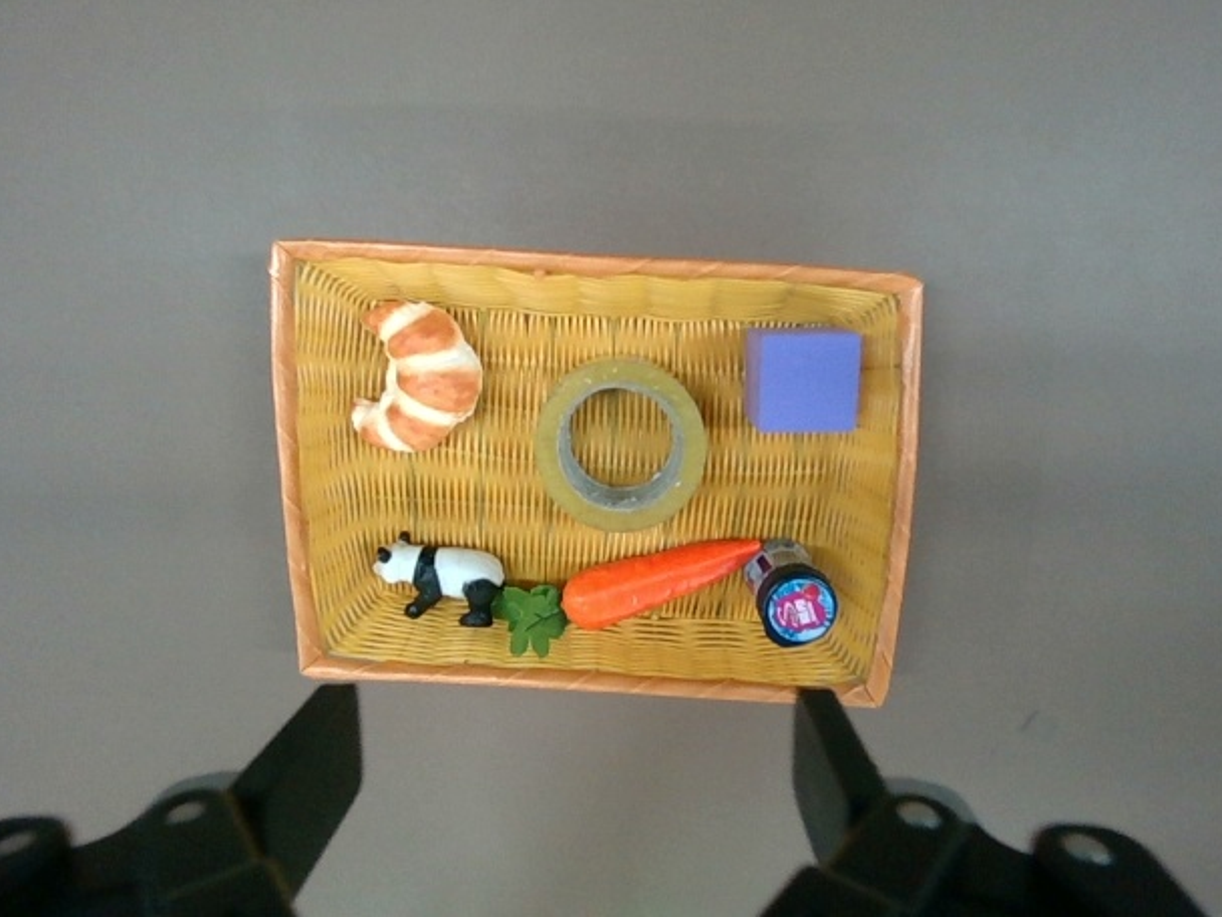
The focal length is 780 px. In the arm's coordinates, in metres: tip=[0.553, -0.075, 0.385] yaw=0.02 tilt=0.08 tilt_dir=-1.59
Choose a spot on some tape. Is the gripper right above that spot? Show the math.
Tape: at (622, 441)
Spot straight below the gripper: (612, 439)
Gap right in the image ≈ 0.006 m
Gap up in the image ≈ -0.001 m
Image right, in the arm's axes = (cos(yaw), sin(yaw)) = (cos(0.02), sin(0.02)) = (1.000, 0.020)
Image up, in the arm's axes = (-sin(yaw), cos(yaw)) = (-0.020, 1.000)
Move = gap right × image right + gap up × image up = 0.006 × (1.000, 0.020) + (-0.001) × (-0.020, 1.000) = (0.006, -0.001) m
Target = tip + move = (0.553, -0.075) + (0.006, -0.001) = (0.559, -0.076) m
Length of the move = √(0.006² + (-0.001)²) = 0.006 m
Lined up (within 0.02 m)? 0.006 < 0.02, so yes
